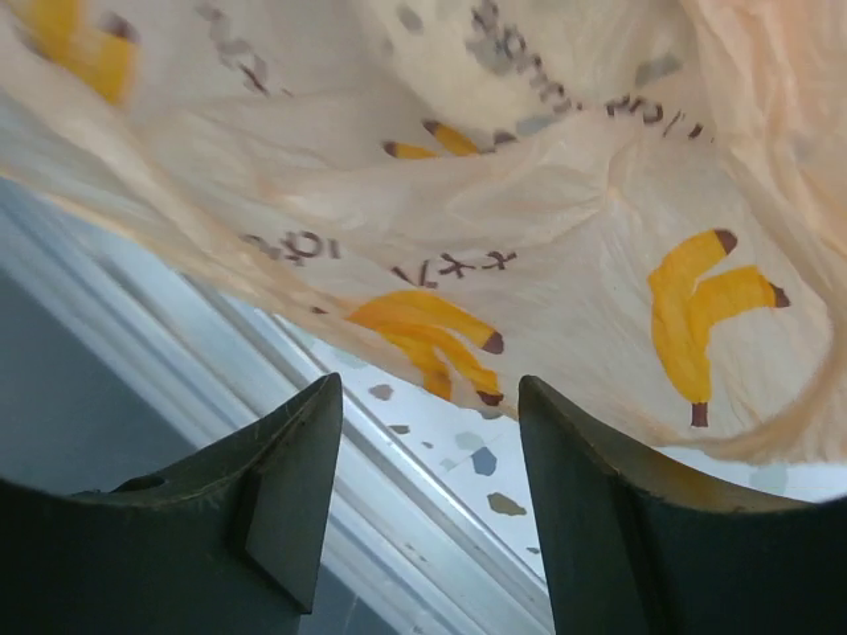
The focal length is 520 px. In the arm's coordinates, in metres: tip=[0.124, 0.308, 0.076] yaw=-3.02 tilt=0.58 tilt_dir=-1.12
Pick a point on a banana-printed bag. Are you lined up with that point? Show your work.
Banana-printed bag: at (530, 199)
Spot straight below the gripper: (465, 316)
Gap right in the picture ~ 0.023 m
Gap up in the picture ~ 0.050 m
Picture right, in the arm's axes = (cos(yaw), sin(yaw)) = (cos(-3.02), sin(-3.02)) = (-0.993, -0.121)
Picture up, in the arm's axes = (-sin(yaw), cos(yaw)) = (0.121, -0.993)
Move = gap right * picture right + gap up * picture up = 0.023 * (-0.993, -0.121) + 0.050 * (0.121, -0.993) = (-0.017, -0.052) m
New position = tip + move = (0.124, 0.308) + (-0.017, -0.052) = (0.107, 0.256) m
Length of the move = sqrt((-0.017)**2 + (-0.052)**2) = 0.055 m
Lined up (within 0.02 m)? 0.055 >= 0.02, so no
